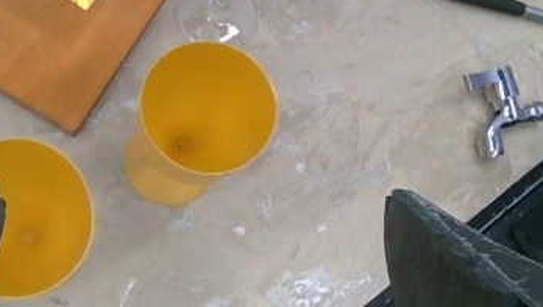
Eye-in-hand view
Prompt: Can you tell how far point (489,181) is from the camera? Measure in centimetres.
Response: 63.3

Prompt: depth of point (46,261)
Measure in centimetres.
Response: 43.5

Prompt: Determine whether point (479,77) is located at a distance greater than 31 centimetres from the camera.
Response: Yes

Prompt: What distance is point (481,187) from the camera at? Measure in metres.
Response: 0.629

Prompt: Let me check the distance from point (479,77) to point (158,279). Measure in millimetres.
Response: 338

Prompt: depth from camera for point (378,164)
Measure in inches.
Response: 23.8

